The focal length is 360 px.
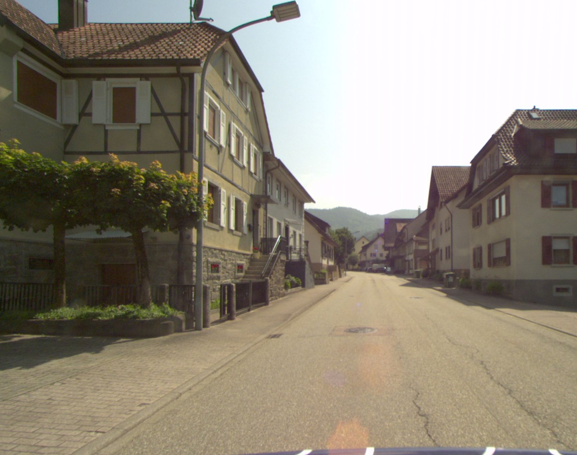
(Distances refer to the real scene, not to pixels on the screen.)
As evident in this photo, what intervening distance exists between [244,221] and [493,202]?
50.1 ft

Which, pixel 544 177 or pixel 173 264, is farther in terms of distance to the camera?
pixel 544 177

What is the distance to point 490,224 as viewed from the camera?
67.3 feet

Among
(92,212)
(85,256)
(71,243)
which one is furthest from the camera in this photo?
(85,256)

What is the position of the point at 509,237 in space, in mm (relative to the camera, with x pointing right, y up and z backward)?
(12067, -421, -17361)

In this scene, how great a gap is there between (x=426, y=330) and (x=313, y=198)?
797 inches

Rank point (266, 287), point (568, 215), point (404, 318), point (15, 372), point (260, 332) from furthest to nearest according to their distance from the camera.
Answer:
point (568, 215)
point (266, 287)
point (404, 318)
point (260, 332)
point (15, 372)

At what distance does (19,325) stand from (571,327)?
13.1m

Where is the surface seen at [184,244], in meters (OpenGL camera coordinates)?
(-2.93, -0.58, -11.75)

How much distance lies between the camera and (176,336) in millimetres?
8580

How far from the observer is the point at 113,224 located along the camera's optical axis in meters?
7.41

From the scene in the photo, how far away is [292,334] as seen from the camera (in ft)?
29.8

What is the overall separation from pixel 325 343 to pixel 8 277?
8695 mm

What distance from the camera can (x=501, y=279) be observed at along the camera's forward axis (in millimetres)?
18430

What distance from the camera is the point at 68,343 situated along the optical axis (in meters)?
8.18

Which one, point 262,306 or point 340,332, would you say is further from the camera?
point 262,306

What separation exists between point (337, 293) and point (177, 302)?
1262 centimetres

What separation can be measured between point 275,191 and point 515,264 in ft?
45.5

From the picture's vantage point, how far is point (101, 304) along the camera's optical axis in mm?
12363

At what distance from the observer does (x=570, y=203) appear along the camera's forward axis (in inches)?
634

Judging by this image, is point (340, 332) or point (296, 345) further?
point (340, 332)

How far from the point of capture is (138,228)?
7.60 m

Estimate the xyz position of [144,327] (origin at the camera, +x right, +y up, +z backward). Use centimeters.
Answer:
(-278, -208, -788)
